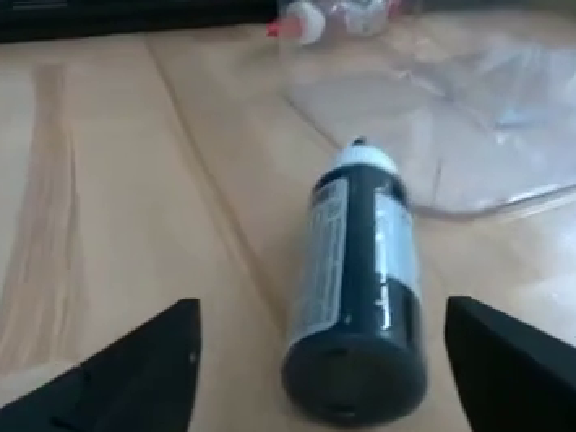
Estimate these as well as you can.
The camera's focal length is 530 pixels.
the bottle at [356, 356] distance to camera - 0.121 m
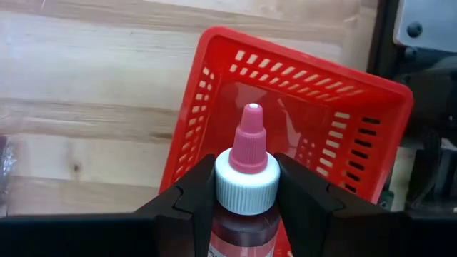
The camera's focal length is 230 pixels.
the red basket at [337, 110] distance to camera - 0.171 m
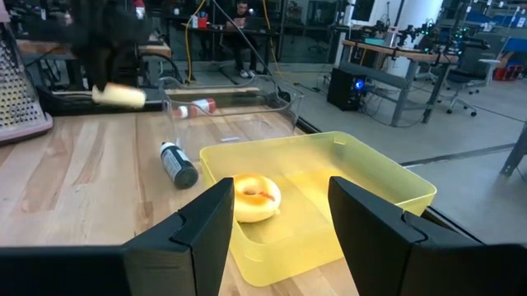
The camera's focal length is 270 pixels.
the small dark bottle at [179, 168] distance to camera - 0.375 m
